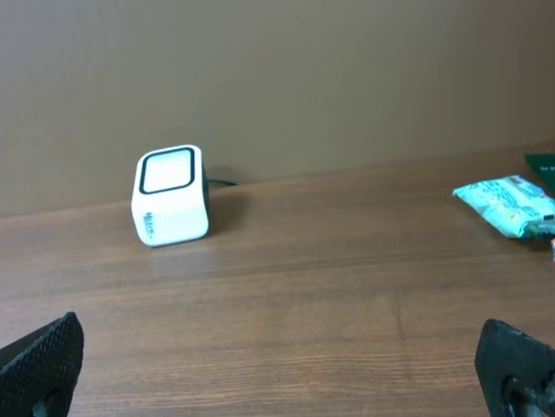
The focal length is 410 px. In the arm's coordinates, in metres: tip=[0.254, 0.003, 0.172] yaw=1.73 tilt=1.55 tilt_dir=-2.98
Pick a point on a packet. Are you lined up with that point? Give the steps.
Packet: at (508, 201)
Where the gripper would land if lowered vertically: below the picture
Offset right in the picture ≈ 0.214 m
Offset up in the picture ≈ 0.302 m
Picture right, in the arm's axes = (cos(yaw), sin(yaw)) = (cos(1.73), sin(1.73)) = (-0.159, 0.987)
Picture up, in the arm's axes = (-sin(yaw), cos(yaw)) = (-0.987, -0.159)
Move = offset right × picture right + offset up × picture up = 0.214 × (-0.159, 0.987) + 0.302 × (-0.987, -0.159) = (-0.332, 0.163) m
Goal = tip + move = (0.254, 0.003) + (-0.332, 0.163) = (-0.078, 0.166) m
Distance to move = √((-0.332)² + 0.163²) = 0.370 m
Lined up (within 0.02 m)? 0.370 ≥ 0.02, so no
